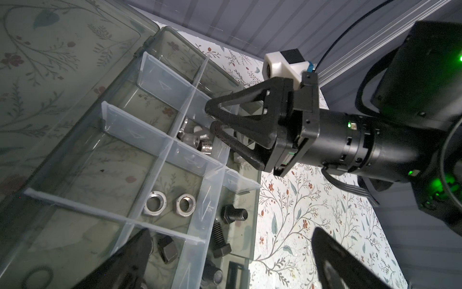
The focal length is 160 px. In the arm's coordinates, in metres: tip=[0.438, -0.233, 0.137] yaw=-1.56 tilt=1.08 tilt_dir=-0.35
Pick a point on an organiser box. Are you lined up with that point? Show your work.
Organiser box: at (117, 160)
Going straight down, the gripper lands at: (189, 239)
Gap right in the picture ≈ -0.069 m
Gap up in the picture ≈ 0.071 m
Picture right, in the arm's axes = (cos(yaw), sin(yaw)) = (cos(-1.56), sin(-1.56)) = (0.011, -1.000)
Picture up, in the arm's axes = (-sin(yaw), cos(yaw)) = (1.000, 0.011)
Move = gap right × picture right + gap up × picture up = -0.069 × (0.011, -1.000) + 0.071 × (1.000, 0.011) = (0.070, 0.070) m
New position = tip + move = (0.438, -0.233) + (0.070, 0.070) = (0.508, -0.163) m
Distance to move = √(0.070² + 0.070²) = 0.099 m
Lined up (within 0.02 m)? 0.099 ≥ 0.02, so no
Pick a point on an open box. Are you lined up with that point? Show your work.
Open box: at (100, 162)
Going straight down, the gripper lands at: (189, 239)
Gap right in the picture ≈ -0.083 m
Gap up in the picture ≈ 0.066 m
Picture right, in the arm's axes = (cos(yaw), sin(yaw)) = (cos(-1.56), sin(-1.56)) = (0.011, -1.000)
Picture up, in the arm's axes = (-sin(yaw), cos(yaw)) = (1.000, 0.011)
Move = gap right × picture right + gap up × picture up = -0.083 × (0.011, -1.000) + 0.066 × (1.000, 0.011) = (0.065, 0.084) m
New position = tip + move = (0.438, -0.233) + (0.065, 0.084) = (0.503, -0.149) m
Distance to move = √(0.065² + 0.084²) = 0.106 m
Lined up (within 0.02 m)? 0.106 ≥ 0.02, so no
